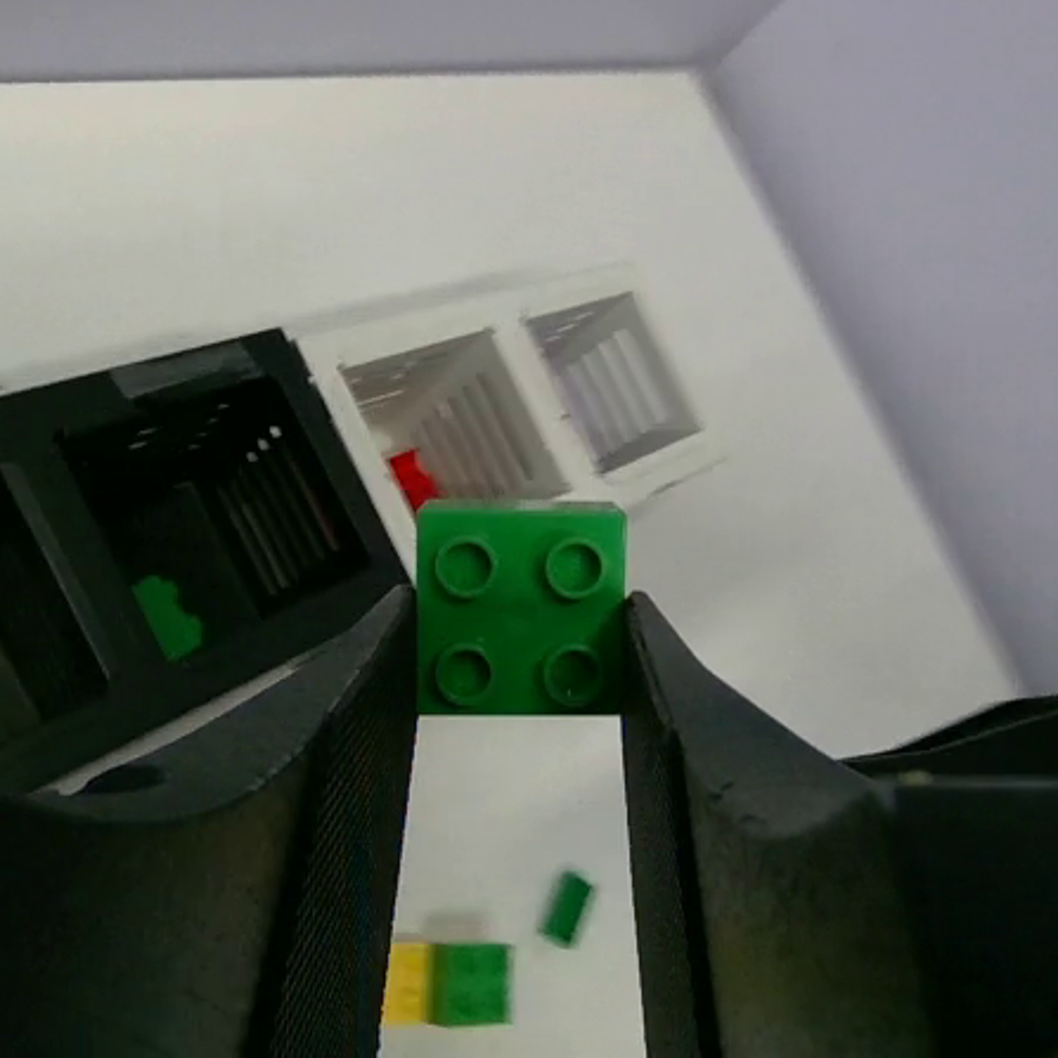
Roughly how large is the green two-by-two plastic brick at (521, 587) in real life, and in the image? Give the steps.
Real span ≈ 3.1 cm
Opposite edges: (521, 502), (521, 713)
Span in pixels = 713 − 502 = 211 px
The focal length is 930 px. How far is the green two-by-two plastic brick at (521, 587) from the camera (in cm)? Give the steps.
Depth = focal length × real span ÷ span in pixels = 930 × 3.1 ÷ 211 = 13.7 cm
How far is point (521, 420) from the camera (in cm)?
38.6
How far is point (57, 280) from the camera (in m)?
0.418
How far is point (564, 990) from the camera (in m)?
0.445
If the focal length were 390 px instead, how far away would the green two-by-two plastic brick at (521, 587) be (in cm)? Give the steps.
Depth = focal length × real span ÷ span in pixels = 390 × 3.1 ÷ 211 = 5.7 cm
